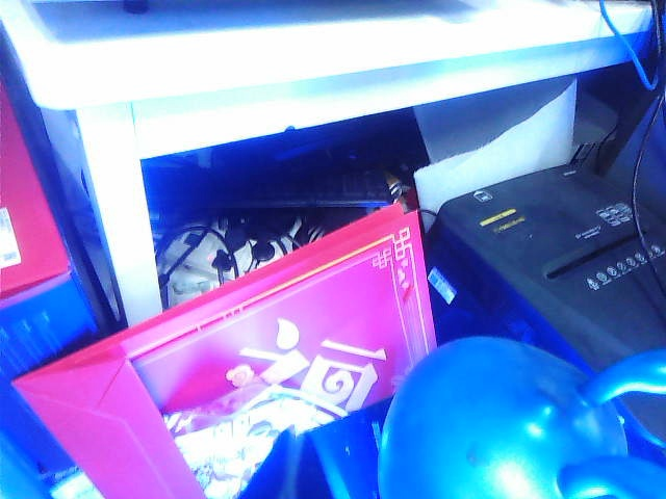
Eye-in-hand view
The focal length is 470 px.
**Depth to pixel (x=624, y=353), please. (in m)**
0.495

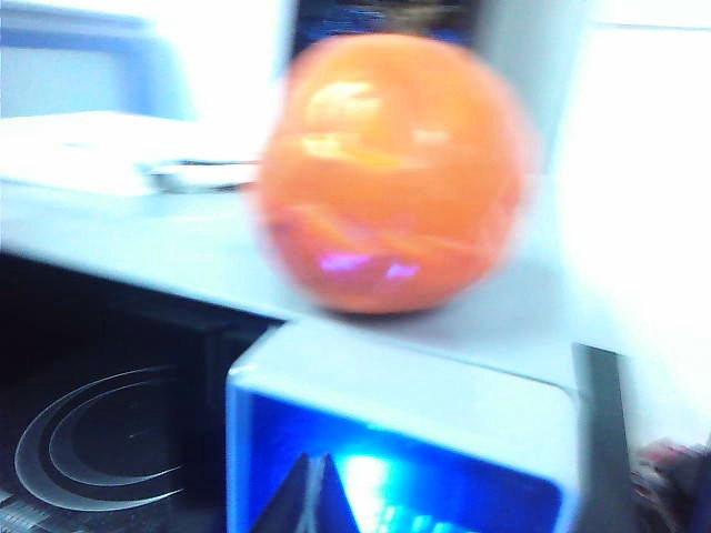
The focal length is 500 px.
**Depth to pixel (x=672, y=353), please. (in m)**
0.502

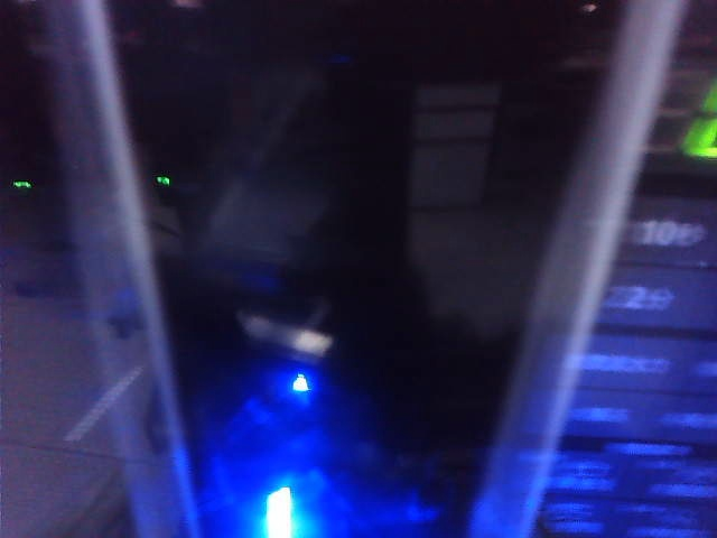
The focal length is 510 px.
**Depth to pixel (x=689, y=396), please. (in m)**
0.109

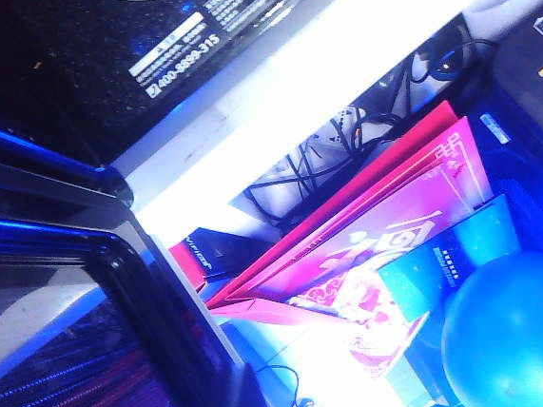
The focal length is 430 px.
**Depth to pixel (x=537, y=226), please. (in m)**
0.673

